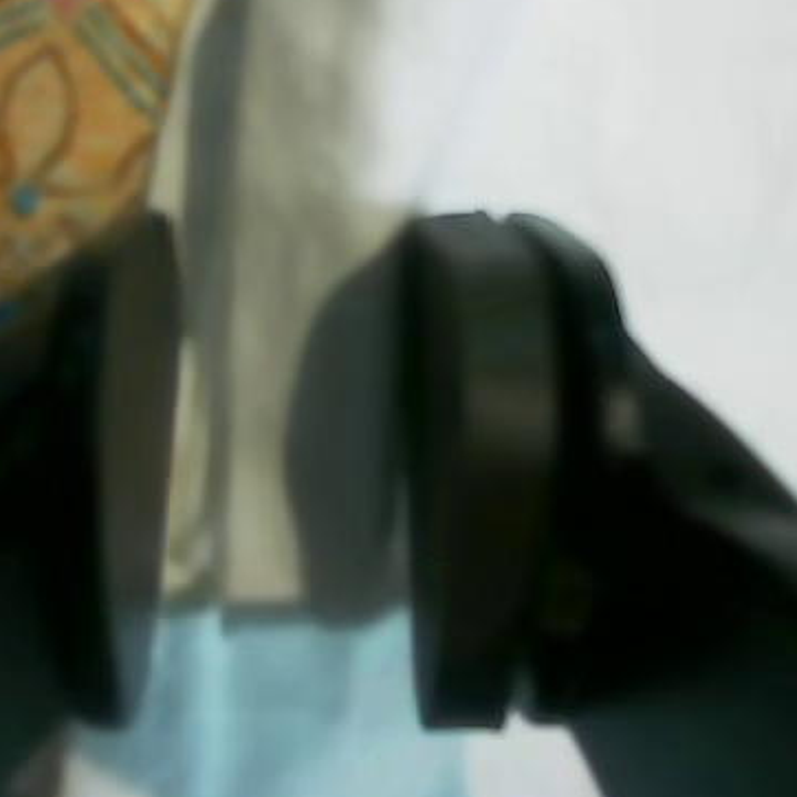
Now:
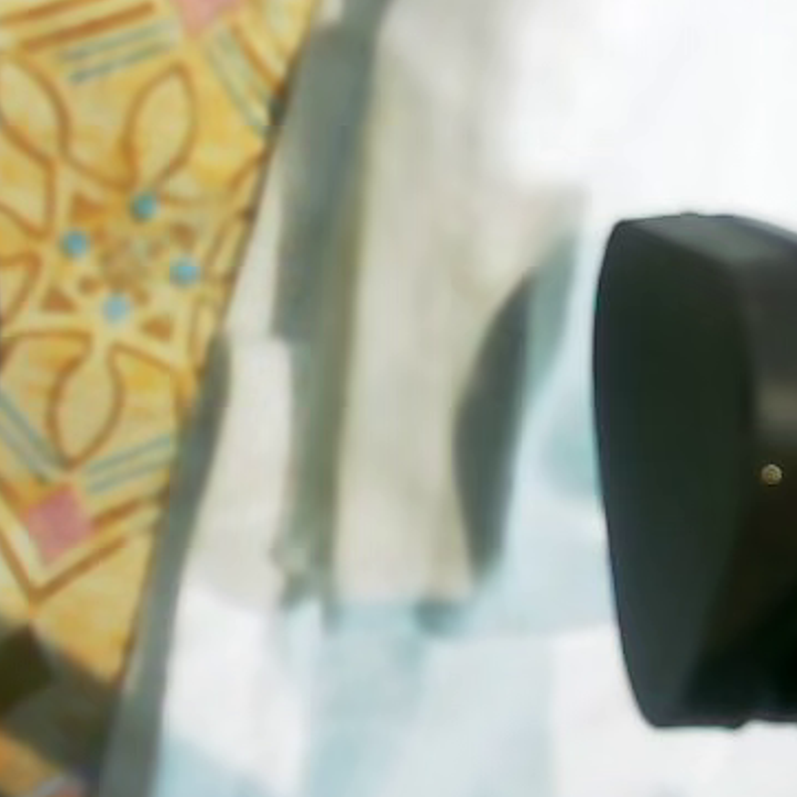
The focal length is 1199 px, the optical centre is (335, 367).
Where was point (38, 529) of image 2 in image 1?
out of view
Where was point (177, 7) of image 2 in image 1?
out of view
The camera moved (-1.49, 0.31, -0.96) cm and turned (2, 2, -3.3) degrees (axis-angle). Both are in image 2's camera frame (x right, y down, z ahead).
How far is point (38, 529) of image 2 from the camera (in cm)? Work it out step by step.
Match in image 1: out of view, so can't triangulate
Estimated depth ≈ 13.7 cm
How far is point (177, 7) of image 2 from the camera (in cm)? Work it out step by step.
Match in image 1: out of view, so can't triangulate
Estimated depth ≈ 13.4 cm
